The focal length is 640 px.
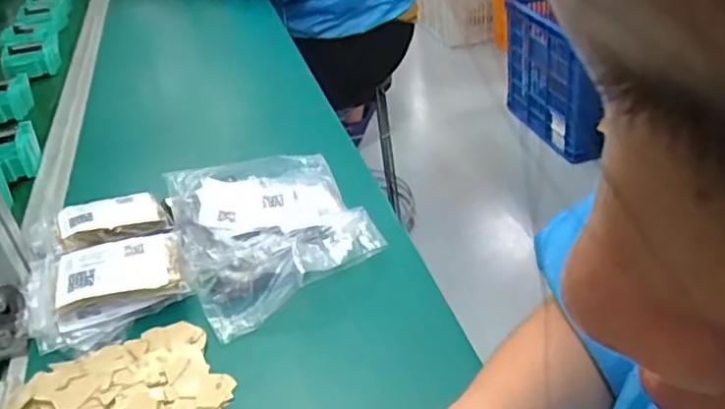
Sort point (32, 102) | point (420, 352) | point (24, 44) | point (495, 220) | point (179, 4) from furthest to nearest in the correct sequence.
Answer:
1. point (495, 220)
2. point (179, 4)
3. point (24, 44)
4. point (32, 102)
5. point (420, 352)

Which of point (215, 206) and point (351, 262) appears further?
point (215, 206)

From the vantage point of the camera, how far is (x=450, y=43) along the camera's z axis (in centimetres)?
257.4

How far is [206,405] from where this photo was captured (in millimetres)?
410

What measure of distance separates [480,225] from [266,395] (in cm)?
170.2

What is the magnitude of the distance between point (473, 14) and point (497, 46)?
16.8 centimetres

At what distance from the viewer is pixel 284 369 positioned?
17.31 inches

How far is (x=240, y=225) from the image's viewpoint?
1.782ft

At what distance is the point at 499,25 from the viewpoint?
2.574 meters

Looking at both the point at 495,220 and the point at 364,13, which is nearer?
the point at 364,13

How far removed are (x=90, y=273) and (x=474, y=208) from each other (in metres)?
1.721

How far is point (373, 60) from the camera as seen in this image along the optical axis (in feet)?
4.464

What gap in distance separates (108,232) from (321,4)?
81.3 centimetres

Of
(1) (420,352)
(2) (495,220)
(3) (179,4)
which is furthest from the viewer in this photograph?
(2) (495,220)

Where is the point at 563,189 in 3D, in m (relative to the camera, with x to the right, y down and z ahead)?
(0.660, -0.050, 2.097)

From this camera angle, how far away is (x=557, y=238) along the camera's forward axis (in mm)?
394

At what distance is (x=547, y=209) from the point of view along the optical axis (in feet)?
6.792

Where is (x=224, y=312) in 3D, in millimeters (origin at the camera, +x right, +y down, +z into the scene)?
(-102, 80, 473)

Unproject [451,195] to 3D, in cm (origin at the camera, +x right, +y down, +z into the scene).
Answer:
(30.1, -3.2, 216.3)

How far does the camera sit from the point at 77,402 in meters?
0.412

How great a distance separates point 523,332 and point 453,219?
1.704 metres

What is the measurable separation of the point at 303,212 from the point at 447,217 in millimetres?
1559
